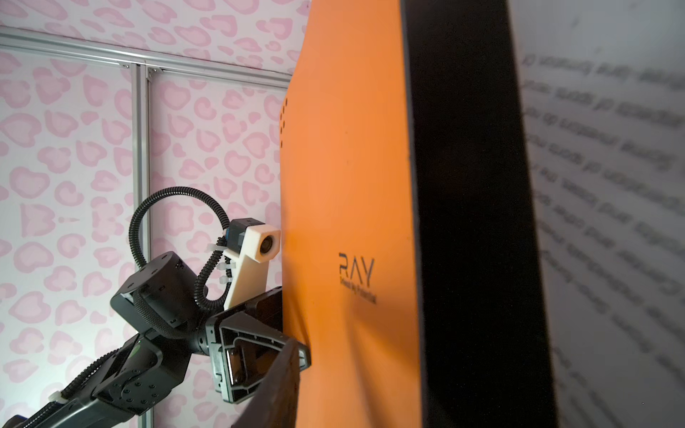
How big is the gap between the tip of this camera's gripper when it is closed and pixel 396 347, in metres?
0.030

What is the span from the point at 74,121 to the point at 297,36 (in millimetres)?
578

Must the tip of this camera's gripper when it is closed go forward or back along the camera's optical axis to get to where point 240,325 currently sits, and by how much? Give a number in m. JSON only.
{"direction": "forward", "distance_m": 0.105}

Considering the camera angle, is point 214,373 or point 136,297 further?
point 136,297

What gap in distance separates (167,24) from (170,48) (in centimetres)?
9.2

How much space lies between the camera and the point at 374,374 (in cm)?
7.8

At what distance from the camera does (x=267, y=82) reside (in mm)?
685

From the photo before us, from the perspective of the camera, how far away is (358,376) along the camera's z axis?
0.088 m

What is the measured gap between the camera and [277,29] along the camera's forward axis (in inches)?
20.38

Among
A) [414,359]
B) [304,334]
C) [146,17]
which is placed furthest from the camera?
[146,17]

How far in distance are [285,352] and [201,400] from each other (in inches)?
33.04

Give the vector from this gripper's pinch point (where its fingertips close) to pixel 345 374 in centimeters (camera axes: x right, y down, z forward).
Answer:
(0.3, 1.0, 0.3)

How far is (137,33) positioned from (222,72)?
0.178m

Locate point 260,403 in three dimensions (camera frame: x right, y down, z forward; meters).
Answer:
(-0.021, 0.047, 0.063)

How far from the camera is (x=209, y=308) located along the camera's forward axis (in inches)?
10.39

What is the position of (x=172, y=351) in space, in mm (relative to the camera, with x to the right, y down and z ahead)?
(-189, 145, 271)

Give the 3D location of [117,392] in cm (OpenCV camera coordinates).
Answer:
(-23.9, 17.9, 25.7)

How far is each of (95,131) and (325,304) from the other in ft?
2.636

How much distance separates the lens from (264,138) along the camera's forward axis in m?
0.711

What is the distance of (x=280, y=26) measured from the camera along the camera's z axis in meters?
0.508

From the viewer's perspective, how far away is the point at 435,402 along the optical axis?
6.3 cm

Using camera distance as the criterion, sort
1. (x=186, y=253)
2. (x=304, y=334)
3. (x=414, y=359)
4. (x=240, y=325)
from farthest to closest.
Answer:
(x=186, y=253), (x=240, y=325), (x=304, y=334), (x=414, y=359)

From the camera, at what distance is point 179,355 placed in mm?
275

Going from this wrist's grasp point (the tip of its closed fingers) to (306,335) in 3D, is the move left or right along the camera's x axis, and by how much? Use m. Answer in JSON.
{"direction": "left", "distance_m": 0.021}

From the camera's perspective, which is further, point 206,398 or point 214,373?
point 206,398

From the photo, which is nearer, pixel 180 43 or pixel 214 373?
pixel 214 373

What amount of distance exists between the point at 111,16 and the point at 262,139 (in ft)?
1.205
